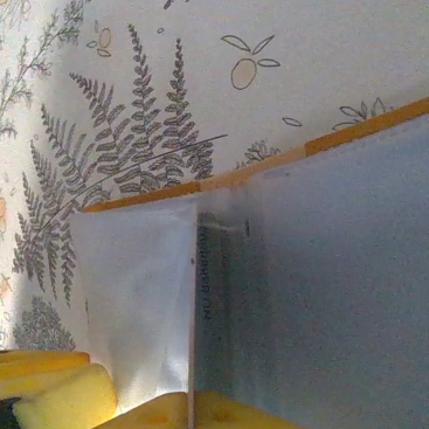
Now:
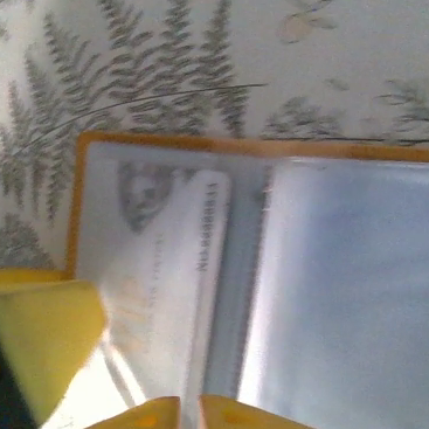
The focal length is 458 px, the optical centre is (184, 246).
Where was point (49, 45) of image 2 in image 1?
[46, 133]
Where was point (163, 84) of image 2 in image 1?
[140, 151]
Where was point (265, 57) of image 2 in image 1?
[222, 108]
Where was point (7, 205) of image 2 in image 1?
[32, 288]
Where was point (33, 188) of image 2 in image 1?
[50, 269]
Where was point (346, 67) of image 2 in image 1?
[297, 102]
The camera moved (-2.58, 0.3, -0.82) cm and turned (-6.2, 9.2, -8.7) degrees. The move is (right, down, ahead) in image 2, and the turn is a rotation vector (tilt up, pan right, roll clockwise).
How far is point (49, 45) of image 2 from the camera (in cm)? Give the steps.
Same point in image 1: (46, 133)
Lens distortion: small
Corrected for the turn = (46, 133) rotated by (6.2, -9.2, 8.7) degrees = (-21, 42)
Parallax in x = -21 - 49 = -70 px
Pixels from centre = -21 - 184 = -205 px
Depth = (focal length * move right - pixels from centre * move ahead) / parallax = (458 * (-2.58) - (-205) * (-0.82)) / (-70) = (-1181.64 - 168.1) / (-70) = -1349.74 / (-70) = 19.3 cm
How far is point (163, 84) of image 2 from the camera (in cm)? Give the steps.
Same point in image 1: (140, 151)
Lens distortion: small
Corrected for the turn = (140, 151) rotated by (6.2, -9.2, 8.7) degrees = (82, 83)
Parallax in x = 82 - 163 = -81 px
Pixels from centre = 82 - 184 = -102 px
Depth = (focal length * move right - pixels from centre * move ahead) / parallax = (458 * (-2.58) - (-102) * (-0.82)) / (-81) = (-1181.64 - 83.64) / (-81) = -1265.28 / (-81) = 15.6 cm
